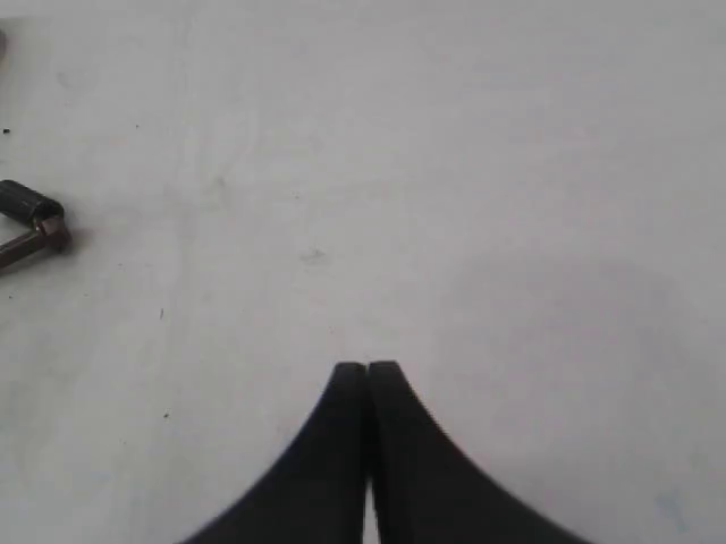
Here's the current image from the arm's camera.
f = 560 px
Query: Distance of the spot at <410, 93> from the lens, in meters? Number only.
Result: 0.294
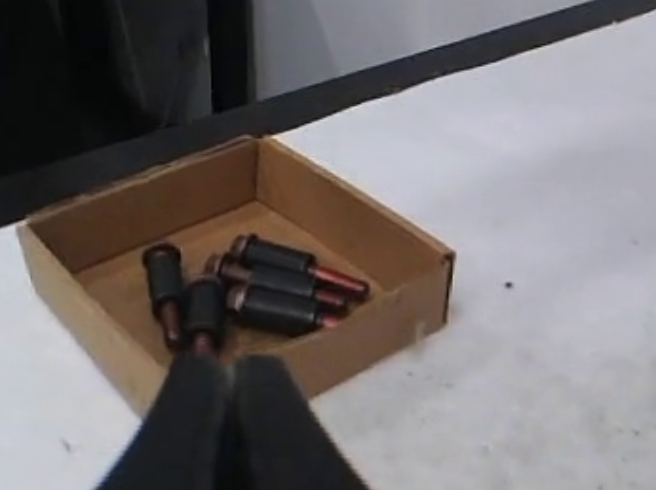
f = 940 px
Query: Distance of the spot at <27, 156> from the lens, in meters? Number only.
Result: 1.236
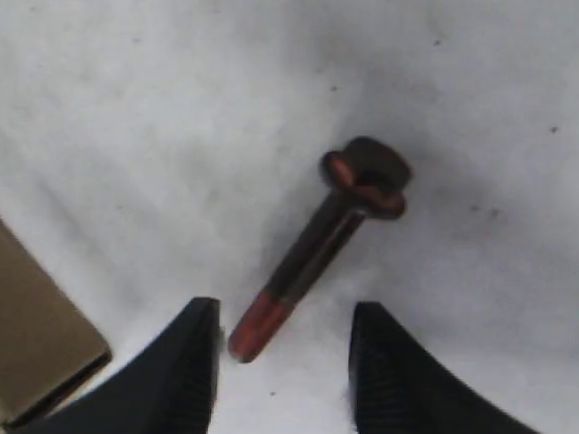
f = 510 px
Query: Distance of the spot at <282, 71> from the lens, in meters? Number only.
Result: 0.119
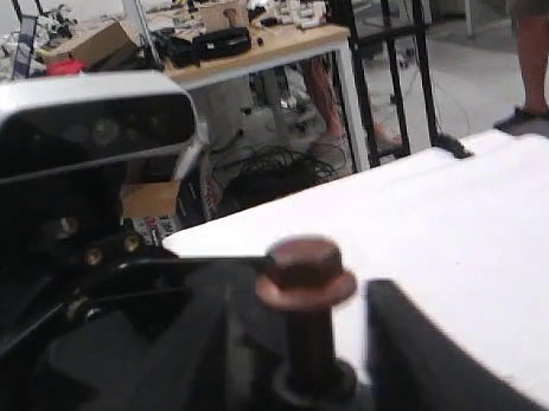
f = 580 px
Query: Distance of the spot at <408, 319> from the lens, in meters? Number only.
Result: 0.098
